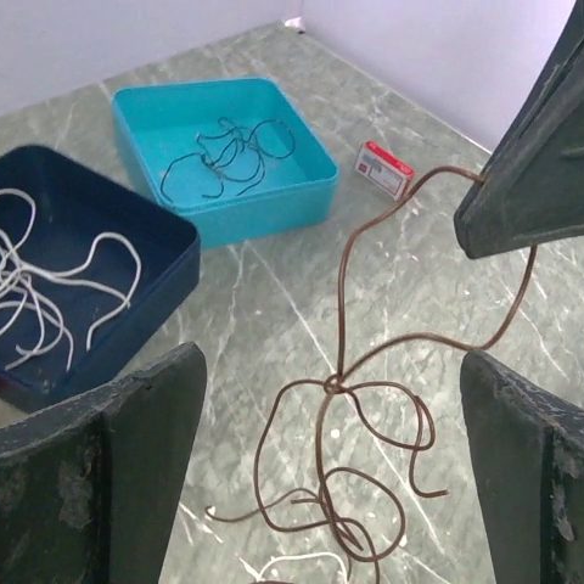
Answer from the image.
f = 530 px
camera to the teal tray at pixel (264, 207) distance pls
50.4 cm
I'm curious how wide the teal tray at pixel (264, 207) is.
19.5 cm
